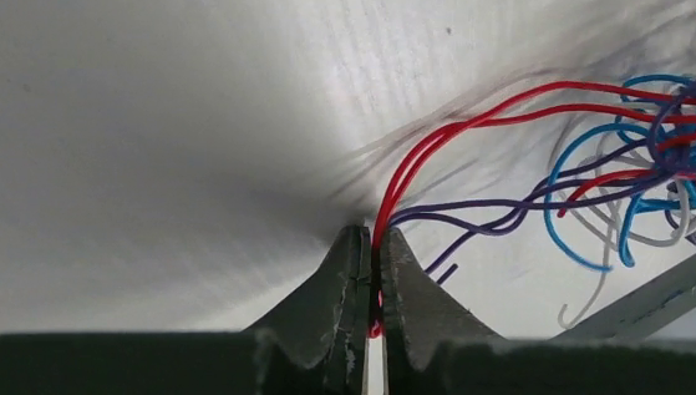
am i right that the spot at pixel (269, 252) is further from camera than the spot at pixel (313, 299)
(Y/N)
Answer:
Y.
The spot at pixel (516, 118) — depth? Measure in centimetres.
Answer:
14.2
Is the spot at pixel (584, 261) farther from the camera than the spot at pixel (282, 86), or is it the other way around?
Answer:
spot at pixel (584, 261)
How much distance separates the camera from the spot at pixel (634, 142)? Measure in centimetres.
Answer:
15.7
For this image, determine the depth of the spot at pixel (232, 314). Measure in centimetres.
Answer:
15.3
Calculate the distance from the spot at pixel (232, 314) to the spot at pixel (634, 142). Measure in centimetres.
Answer:
12.8
